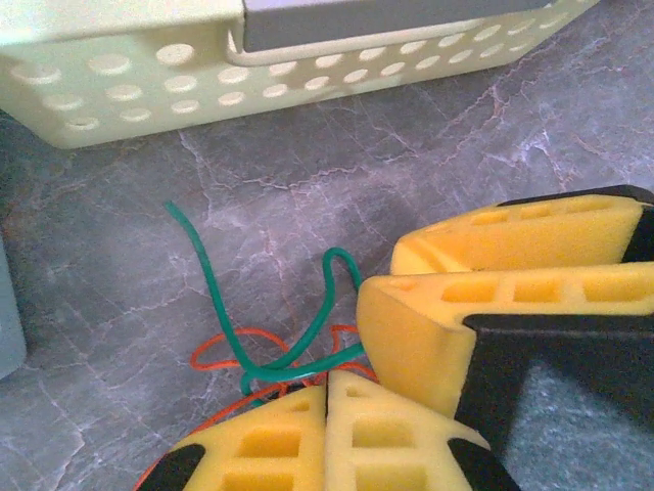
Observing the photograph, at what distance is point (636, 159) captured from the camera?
197 millimetres

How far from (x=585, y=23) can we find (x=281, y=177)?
0.174m

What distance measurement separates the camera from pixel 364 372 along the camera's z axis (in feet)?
0.503

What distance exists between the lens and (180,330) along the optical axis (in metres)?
0.140

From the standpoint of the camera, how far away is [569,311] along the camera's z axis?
0.065 m

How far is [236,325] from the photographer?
0.475 ft

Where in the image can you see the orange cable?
(222,364)

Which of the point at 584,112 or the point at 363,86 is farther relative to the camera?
the point at 584,112

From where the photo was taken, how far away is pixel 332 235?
0.157 m

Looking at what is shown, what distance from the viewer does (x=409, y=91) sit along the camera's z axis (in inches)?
6.74

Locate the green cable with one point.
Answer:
(215, 296)

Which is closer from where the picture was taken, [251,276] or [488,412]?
[488,412]

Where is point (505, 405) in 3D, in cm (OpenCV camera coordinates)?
(3.0, 2.6, 6.6)

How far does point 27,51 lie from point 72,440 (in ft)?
0.382

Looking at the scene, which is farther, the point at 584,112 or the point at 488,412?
the point at 584,112

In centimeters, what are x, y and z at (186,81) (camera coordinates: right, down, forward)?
(-3.7, -4.4, 10.8)

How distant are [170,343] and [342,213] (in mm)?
79

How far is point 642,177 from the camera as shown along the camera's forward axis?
0.196 metres

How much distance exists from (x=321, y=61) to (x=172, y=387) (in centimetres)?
11.7
